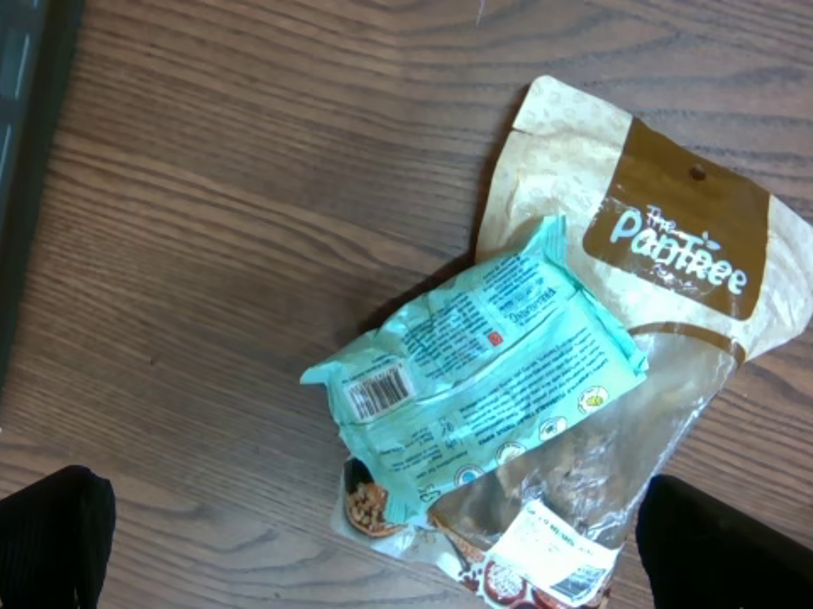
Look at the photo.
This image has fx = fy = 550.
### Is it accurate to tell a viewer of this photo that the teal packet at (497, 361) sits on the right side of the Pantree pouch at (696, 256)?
No.

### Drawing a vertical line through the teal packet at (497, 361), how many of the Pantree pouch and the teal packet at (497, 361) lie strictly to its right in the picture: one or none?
One.

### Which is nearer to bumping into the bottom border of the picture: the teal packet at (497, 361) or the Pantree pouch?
The teal packet.

